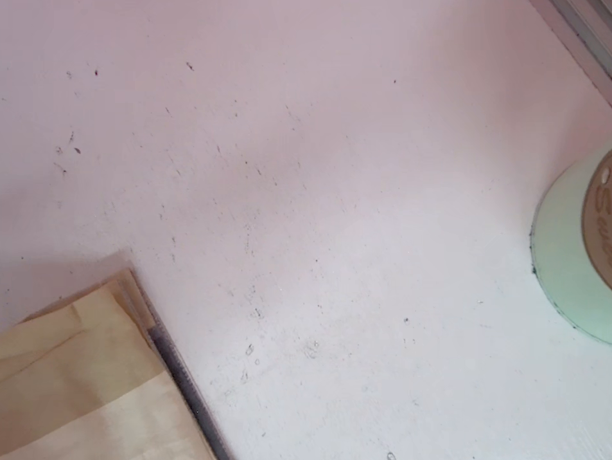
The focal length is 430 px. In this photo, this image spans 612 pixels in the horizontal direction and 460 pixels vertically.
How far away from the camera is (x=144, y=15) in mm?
328

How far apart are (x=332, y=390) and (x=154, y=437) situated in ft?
0.374

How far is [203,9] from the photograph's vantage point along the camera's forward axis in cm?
32.0

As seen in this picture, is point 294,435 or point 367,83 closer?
point 294,435

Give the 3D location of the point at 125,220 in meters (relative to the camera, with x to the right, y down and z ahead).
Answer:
(-0.121, -0.005, 0.297)

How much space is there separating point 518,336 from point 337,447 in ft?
0.395

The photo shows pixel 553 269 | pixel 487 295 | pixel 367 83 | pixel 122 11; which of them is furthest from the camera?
pixel 122 11

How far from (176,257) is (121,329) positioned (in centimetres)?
5.6

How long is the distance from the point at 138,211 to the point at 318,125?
13.3cm

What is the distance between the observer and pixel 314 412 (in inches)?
9.94

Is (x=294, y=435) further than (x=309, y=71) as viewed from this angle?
No

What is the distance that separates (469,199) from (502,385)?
102 millimetres

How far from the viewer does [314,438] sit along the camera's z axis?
250 millimetres

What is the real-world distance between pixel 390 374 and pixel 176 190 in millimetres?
177

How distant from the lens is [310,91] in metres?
0.292

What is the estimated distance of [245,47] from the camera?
0.307 metres

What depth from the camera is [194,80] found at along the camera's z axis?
1.014 feet

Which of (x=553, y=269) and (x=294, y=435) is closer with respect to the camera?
(x=553, y=269)

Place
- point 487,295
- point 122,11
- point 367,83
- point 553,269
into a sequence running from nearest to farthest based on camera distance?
point 553,269 → point 487,295 → point 367,83 → point 122,11

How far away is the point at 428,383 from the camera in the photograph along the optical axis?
0.244m

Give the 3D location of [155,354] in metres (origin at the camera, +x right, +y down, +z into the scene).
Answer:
(-0.095, 0.074, 0.276)

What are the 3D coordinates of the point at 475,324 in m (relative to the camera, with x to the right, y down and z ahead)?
(0.099, 0.052, 0.246)

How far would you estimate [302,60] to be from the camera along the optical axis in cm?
29.8
